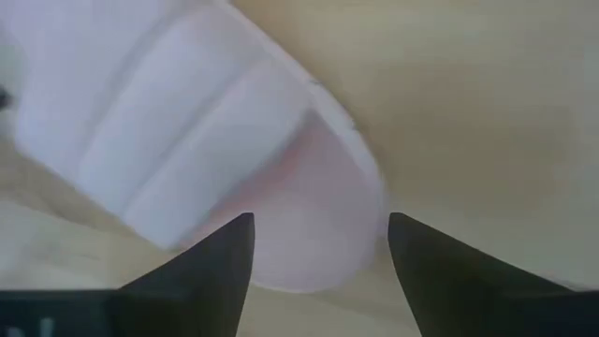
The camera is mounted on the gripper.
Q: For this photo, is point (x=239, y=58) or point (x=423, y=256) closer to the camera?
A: point (x=423, y=256)
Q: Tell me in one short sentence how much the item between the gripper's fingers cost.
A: I can't tell its price from the photo.
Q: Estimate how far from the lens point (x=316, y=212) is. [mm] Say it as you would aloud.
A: one hundred forty-two millimetres
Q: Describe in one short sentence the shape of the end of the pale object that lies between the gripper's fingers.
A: The end is rounded.
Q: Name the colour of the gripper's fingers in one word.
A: Black
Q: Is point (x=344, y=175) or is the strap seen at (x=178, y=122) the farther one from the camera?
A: point (x=344, y=175)
